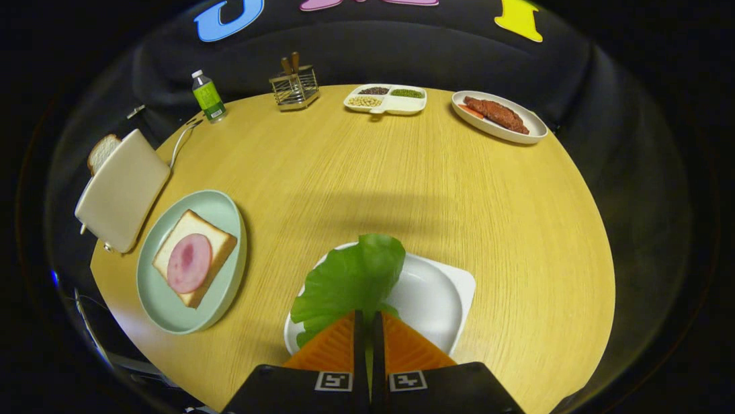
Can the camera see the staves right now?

no

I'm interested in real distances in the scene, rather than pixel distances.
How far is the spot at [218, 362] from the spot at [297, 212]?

230 mm

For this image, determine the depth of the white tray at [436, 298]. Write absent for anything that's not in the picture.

171 mm

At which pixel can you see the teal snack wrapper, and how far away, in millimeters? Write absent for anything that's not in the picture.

absent

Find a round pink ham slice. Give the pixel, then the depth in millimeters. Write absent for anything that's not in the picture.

[188, 263], 178 mm

